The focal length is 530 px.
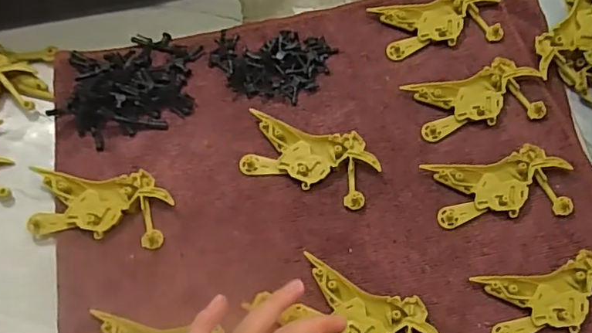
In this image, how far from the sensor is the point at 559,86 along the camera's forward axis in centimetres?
40.5

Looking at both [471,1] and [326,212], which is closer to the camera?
[326,212]

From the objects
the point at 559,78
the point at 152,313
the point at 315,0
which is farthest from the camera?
the point at 315,0

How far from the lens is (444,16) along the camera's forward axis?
16.99 inches

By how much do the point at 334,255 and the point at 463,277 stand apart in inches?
3.60

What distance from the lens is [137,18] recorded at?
49.3 centimetres

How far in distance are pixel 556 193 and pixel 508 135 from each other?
0.187 ft

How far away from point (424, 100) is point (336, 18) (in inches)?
4.15

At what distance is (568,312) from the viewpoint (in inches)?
12.78

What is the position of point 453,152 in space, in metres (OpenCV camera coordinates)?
(0.119, -0.011, 0.388)

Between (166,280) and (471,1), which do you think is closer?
(166,280)

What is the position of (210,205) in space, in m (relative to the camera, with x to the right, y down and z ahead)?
(-0.060, 0.029, 0.395)

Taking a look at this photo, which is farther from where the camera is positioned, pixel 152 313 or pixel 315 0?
pixel 315 0

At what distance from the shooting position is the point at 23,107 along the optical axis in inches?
17.60

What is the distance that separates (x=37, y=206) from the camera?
0.42 metres

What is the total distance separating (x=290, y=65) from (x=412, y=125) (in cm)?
10.6

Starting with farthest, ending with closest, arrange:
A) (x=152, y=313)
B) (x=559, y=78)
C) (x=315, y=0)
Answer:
1. (x=315, y=0)
2. (x=559, y=78)
3. (x=152, y=313)

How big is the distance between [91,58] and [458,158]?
292 mm

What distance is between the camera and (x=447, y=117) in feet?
1.31

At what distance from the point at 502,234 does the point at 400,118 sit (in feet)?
0.39

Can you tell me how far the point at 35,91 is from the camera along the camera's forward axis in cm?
45.2

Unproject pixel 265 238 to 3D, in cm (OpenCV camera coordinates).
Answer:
(-2.1, 5.2, 38.1)

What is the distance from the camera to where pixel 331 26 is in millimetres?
448
